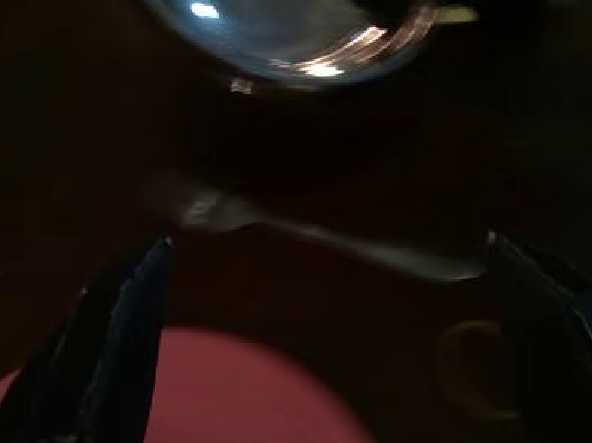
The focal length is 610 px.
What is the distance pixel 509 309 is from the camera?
0.102 m

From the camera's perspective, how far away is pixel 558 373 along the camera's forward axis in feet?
0.273

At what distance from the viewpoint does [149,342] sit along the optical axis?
94mm

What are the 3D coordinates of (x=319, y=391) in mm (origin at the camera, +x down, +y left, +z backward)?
(69, -9, -253)

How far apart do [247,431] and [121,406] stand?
0.169 meters

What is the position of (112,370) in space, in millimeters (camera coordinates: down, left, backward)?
(18, 23, -75)

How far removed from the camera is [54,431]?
0.065 meters

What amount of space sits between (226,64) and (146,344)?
21.4 cm

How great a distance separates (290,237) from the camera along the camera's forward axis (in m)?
0.314

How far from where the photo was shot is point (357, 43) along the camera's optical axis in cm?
31.7

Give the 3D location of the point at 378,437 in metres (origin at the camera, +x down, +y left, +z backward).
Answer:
(0.083, -0.032, -0.243)

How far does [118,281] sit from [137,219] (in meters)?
0.253

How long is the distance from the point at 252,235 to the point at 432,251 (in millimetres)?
91

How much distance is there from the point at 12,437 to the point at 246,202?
0.879 feet

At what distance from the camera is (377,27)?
0.322 m

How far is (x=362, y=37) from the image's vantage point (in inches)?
12.58

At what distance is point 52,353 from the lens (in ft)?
0.246
